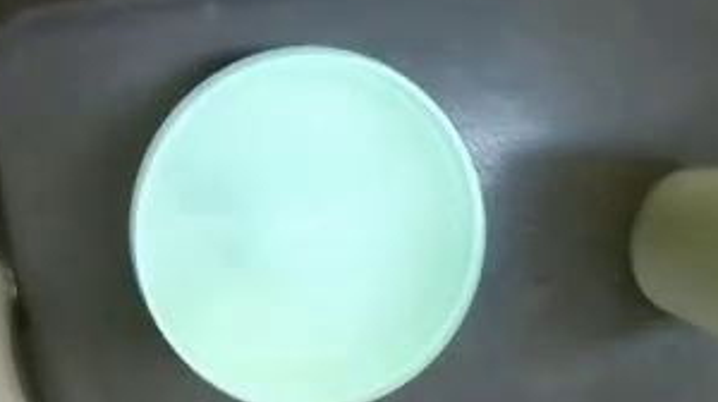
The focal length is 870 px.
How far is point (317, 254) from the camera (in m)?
0.32
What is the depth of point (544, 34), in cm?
35.1
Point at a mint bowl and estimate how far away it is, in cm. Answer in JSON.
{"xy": [307, 228], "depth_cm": 31.9}
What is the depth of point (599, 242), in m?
0.37
